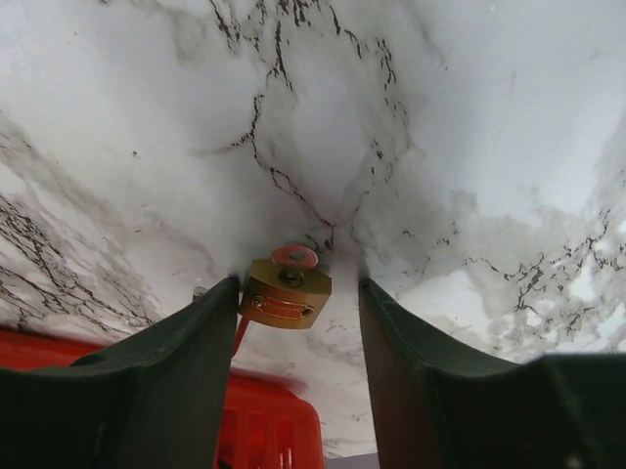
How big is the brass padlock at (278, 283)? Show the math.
Physical size ~ 2.9 cm
Opposite edges: (249, 275), (328, 298)
Size in the image = sqrt((328 - 249)**2 + (298 - 275)**2) = 82 px
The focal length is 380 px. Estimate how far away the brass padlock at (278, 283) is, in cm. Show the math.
Depth = focal length * physical size / size in the image = 380 * 2.9 / 82 = 13.4 cm
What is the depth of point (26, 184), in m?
0.114
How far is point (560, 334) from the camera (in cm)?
17.8
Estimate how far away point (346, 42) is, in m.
0.084
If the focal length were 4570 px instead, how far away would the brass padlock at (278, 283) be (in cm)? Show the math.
Depth = focal length * physical size / size in the image = 4570 * 2.9 / 82 = 161.6 cm
